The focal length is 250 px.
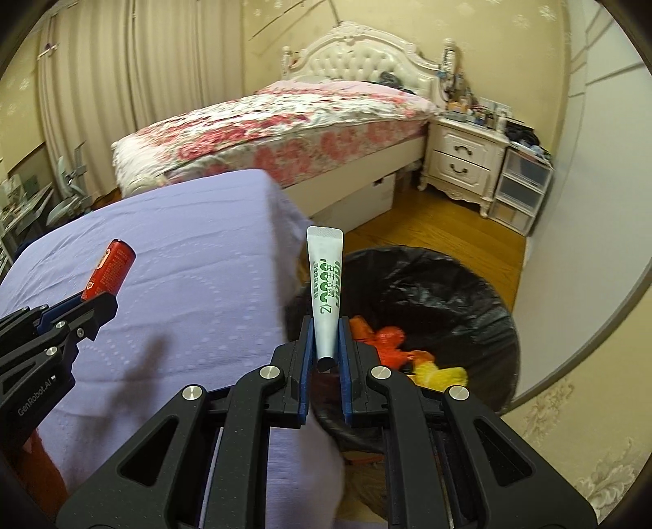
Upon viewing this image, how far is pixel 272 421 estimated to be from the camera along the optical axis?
64 mm

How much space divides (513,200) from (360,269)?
1544mm

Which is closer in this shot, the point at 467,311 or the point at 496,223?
the point at 467,311

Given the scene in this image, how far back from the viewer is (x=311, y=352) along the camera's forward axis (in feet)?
0.316

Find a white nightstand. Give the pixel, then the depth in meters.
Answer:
(465, 159), 1.322 meters

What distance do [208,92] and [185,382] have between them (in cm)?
319.7

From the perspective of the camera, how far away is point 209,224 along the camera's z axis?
269mm

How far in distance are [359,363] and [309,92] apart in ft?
6.752

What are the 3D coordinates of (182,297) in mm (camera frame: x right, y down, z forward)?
(-124, 30, 189)

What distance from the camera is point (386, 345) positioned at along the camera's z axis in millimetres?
339

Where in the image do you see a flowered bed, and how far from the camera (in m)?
(285, 122), 0.743 m

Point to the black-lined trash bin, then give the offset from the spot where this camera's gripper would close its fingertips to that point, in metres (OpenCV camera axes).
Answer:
(469, 293), offset (0.195, 0.006, 0.176)

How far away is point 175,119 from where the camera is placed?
130.8cm

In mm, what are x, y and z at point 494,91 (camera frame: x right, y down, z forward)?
(1219, -1247, 1196)

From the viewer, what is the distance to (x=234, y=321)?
0.172m

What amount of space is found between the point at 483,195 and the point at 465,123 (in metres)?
0.493

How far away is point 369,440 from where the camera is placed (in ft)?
0.544

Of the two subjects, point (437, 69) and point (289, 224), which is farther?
point (437, 69)

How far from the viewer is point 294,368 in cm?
8.3
